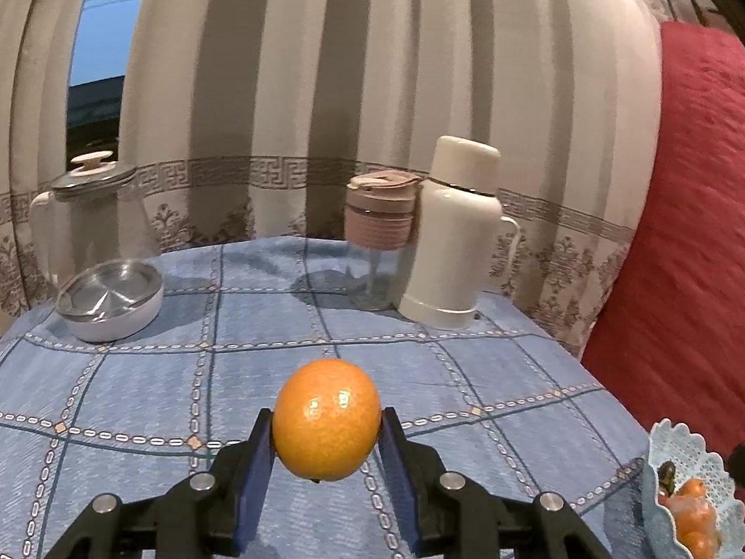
Q1. From the camera's viewpoint, would 'go right of the white thermos jug' be a good hint for finding the round orange fruit near (325, 415)?
A: yes
B: no
A1. B

Q2. Which way would a fan aimed from the round orange fruit near (325, 415) at the white thermos jug push the air, left or right as seen by the camera?
A: left
B: right
A2. B

Q3. When painting this scene from back to front, would the round orange fruit near (325, 415) be painted before the white thermos jug?
A: no
B: yes
A3. A

